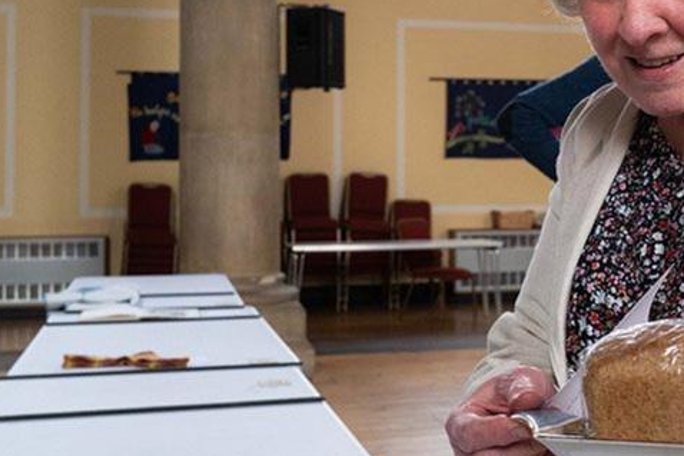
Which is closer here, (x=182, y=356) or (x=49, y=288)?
(x=182, y=356)

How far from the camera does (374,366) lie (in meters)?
8.02

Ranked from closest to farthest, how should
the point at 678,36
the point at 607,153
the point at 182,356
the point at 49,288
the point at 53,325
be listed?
the point at 678,36
the point at 607,153
the point at 182,356
the point at 53,325
the point at 49,288

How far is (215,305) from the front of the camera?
14.5 ft

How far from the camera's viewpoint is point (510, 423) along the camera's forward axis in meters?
1.09

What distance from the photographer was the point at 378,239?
11.4m

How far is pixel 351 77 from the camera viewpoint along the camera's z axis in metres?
11.6

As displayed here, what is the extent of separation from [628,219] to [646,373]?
376 mm

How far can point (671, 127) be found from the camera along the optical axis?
1.29m

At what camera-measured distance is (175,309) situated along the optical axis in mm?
4252

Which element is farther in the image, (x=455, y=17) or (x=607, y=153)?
(x=455, y=17)

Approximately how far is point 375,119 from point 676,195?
1044 centimetres

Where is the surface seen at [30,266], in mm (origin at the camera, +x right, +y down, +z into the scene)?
(-2734, 341, 11037)

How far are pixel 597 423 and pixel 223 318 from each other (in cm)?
308

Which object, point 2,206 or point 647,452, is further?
point 2,206

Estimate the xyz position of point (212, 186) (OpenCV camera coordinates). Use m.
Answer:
(-0.81, -0.26, 7.75)

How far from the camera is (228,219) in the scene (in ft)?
25.5

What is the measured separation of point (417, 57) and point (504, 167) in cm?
140

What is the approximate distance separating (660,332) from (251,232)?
689 centimetres

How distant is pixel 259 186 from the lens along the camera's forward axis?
7.82 meters

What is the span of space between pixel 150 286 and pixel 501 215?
7.02 m

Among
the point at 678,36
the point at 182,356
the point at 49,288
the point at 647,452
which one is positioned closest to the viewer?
the point at 647,452

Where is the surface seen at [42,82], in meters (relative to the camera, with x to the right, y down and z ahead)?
(-2.67, -1.32, 11.17)
